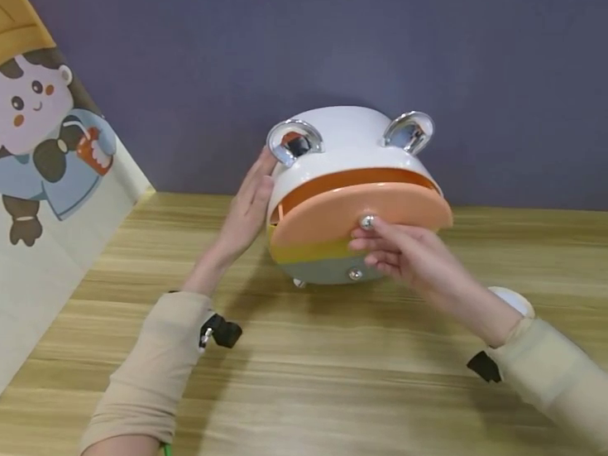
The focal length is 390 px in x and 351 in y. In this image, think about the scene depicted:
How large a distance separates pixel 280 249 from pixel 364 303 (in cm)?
19.4

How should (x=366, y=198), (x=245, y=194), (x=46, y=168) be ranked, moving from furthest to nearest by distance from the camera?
(x=46, y=168) > (x=245, y=194) > (x=366, y=198)

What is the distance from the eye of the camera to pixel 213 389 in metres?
0.50

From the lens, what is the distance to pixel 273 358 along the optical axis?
0.53 metres

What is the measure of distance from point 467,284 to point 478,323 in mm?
42

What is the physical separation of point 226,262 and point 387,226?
20.1 centimetres

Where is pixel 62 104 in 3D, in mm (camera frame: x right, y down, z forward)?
(-339, -194, 562)

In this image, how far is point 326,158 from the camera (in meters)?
0.45

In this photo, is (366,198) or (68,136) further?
(68,136)

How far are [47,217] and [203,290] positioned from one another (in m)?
0.28

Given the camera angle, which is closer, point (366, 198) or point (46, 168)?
point (366, 198)

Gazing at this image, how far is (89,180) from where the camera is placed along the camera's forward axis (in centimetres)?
63.2

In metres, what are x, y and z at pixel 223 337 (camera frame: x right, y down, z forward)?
(-0.097, 0.147, 0.474)

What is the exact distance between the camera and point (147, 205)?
2.494ft

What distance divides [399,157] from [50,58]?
0.49m

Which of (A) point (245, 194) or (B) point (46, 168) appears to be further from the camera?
(B) point (46, 168)

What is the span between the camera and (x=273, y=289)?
610 millimetres

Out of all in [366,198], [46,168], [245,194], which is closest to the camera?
[366,198]

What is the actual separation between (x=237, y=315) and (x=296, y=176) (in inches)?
10.19

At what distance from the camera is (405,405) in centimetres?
46.5

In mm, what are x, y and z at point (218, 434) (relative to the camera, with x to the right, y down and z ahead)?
(-98, 265, 458)

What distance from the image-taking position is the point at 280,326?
0.56m

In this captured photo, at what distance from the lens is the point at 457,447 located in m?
0.43
